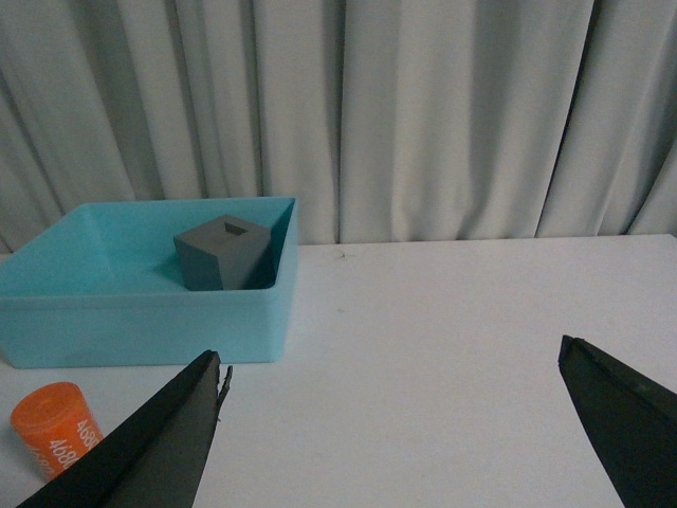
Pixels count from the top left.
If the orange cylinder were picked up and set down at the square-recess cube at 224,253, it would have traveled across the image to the right.
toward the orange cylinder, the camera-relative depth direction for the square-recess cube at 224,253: closer
